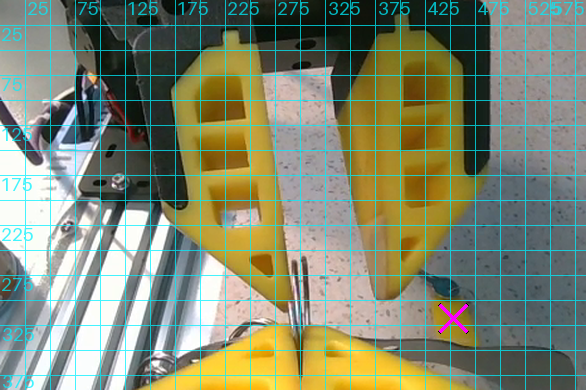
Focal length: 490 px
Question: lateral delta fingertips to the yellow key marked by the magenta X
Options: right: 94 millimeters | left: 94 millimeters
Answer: right: 94 millimeters

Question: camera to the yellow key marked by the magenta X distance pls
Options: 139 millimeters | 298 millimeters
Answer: 298 millimeters

